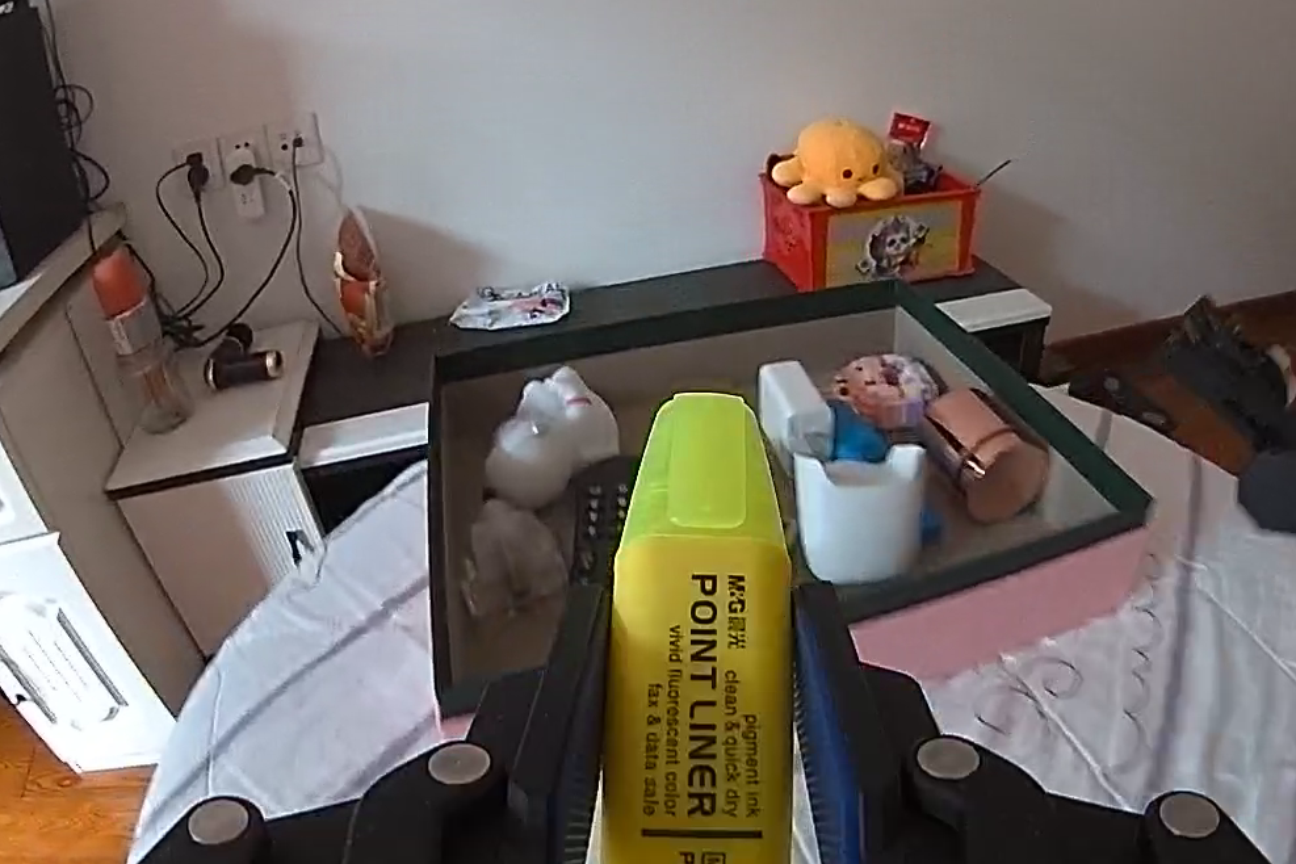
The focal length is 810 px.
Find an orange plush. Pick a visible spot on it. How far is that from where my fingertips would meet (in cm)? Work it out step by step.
Where the fingertips would meet: pixel (691, 610), depth ≈ 13.1 cm
Orange plush: pixel (839, 160), depth ≈ 121.4 cm
Ahead = object depth − fingertip depth = 121.4 − 13.1 = 108.3 cm
Right of the fingertips ≈ 22.9 cm
Down from the fingertips ≈ -40.7 cm
Total distance = √(ahead² + right² + down²) = √(108.3² + 22.9² + (-40.7)²) = 117.9 cm
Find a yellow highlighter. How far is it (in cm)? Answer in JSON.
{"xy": [700, 604], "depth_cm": 10.8}
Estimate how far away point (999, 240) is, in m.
1.616
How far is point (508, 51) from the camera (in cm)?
117.1
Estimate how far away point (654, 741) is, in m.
0.098
